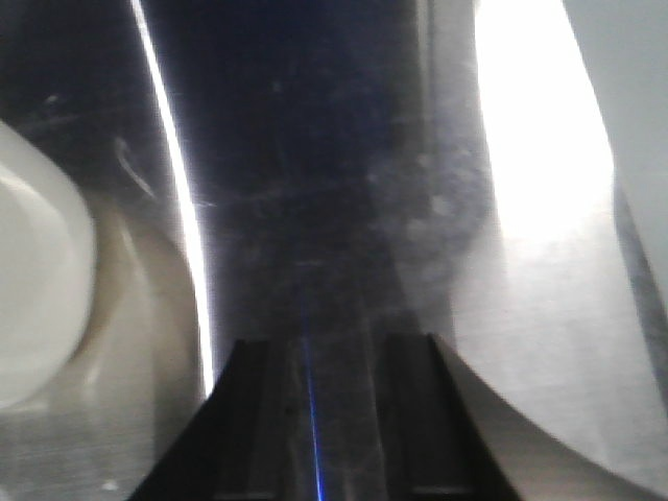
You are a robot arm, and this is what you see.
depth of the spot at (439, 309)
(in m) -> 0.241 meters.
The spot at (46, 335) or the spot at (80, 164): which one is nearer the camera? -> The spot at (46, 335).
Give the depth of the spot at (73, 371) relative to the camera. (in m) -> 0.254 meters.
Give me the range from the camera to the spot at (237, 361). (in m) -> 0.103 meters.
From the camera's point of view, is the spot at (96, 189) more than 0.7 meters away? Yes or no? -> No.
From this vantage point, how far off is the spot at (580, 276)? (in m) -> 0.238 meters.
